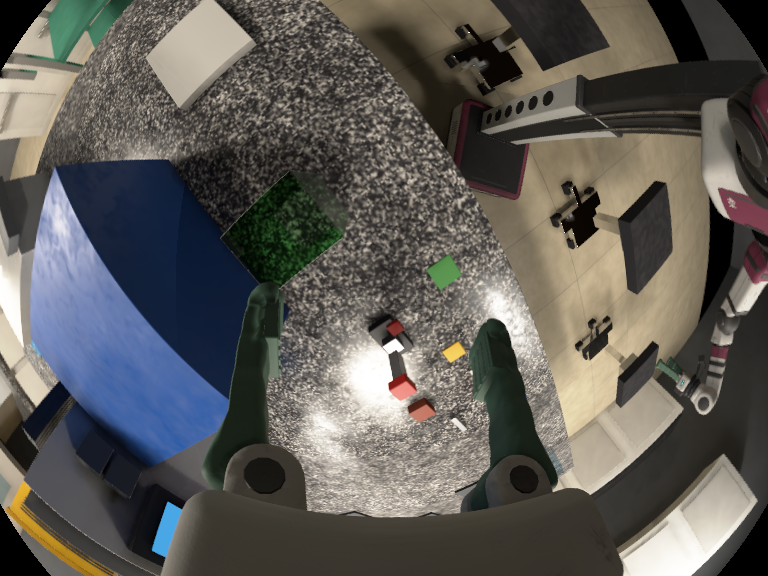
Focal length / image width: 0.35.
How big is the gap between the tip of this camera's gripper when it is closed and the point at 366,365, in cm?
53.5

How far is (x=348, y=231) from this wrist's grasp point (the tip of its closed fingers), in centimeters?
40.1

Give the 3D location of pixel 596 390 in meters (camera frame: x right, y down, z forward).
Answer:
(2.582, 1.246, 2.328)

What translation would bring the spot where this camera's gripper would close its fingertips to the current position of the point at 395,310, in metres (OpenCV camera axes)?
(0.026, 0.031, 0.451)

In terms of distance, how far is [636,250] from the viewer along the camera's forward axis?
0.830 meters

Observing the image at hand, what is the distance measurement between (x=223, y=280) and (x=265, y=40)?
488mm

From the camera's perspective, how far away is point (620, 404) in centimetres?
140.0

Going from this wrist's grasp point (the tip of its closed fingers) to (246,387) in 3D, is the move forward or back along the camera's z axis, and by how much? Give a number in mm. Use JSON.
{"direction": "back", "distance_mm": 68}

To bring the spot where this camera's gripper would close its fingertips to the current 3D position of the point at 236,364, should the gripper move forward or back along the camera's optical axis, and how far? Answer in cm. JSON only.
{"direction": "back", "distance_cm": 6.0}

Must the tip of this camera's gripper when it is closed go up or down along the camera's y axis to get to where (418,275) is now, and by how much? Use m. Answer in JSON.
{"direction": "up", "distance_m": 0.046}

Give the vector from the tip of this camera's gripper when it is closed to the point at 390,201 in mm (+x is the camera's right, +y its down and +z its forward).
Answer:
(13, -186, 358)

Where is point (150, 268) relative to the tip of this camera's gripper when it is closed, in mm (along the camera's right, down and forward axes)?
(-314, -45, 125)

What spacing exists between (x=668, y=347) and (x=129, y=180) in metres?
5.575

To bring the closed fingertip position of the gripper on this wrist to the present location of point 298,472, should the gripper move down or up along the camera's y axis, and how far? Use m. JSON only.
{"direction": "down", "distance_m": 0.021}

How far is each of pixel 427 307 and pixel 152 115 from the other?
795mm

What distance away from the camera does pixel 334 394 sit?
2.200ft

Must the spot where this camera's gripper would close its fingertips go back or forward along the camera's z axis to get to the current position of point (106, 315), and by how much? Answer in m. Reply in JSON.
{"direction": "forward", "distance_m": 0.076}

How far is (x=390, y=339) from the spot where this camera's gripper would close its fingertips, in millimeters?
436

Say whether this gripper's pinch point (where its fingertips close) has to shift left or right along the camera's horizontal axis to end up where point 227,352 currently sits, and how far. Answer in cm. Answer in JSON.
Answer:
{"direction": "left", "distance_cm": 22.0}

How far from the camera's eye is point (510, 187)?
1.117 metres
